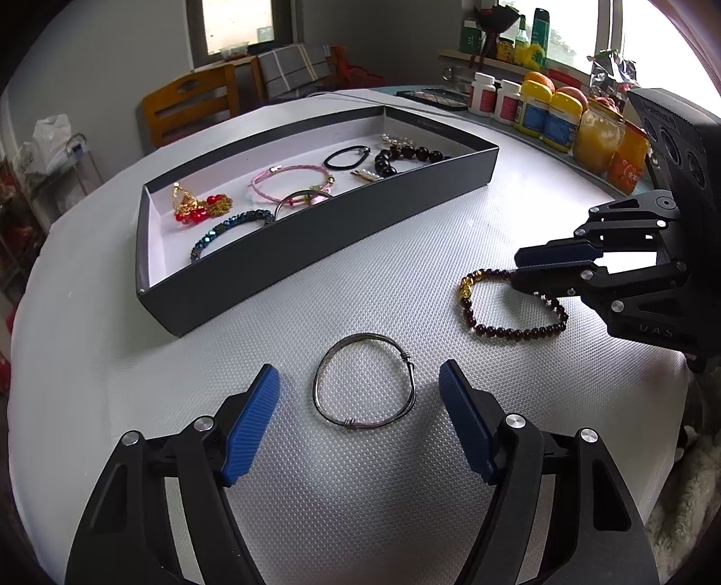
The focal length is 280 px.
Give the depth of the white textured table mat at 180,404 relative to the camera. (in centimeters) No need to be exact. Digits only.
11
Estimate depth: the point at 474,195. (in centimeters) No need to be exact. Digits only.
22
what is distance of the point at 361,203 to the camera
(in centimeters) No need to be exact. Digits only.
16
